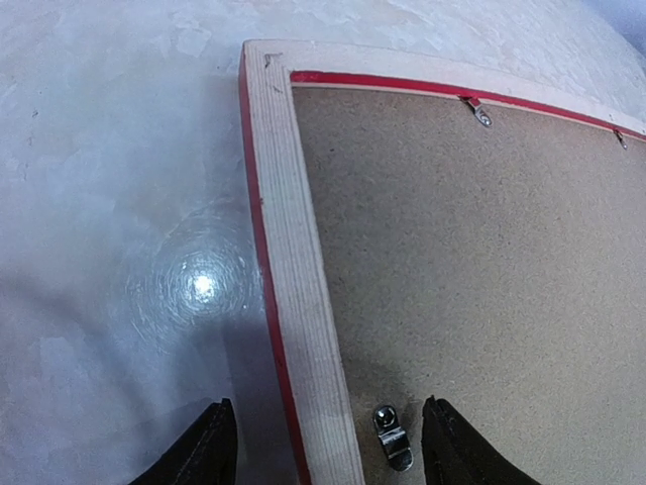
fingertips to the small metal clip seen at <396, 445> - 2.4 cm.
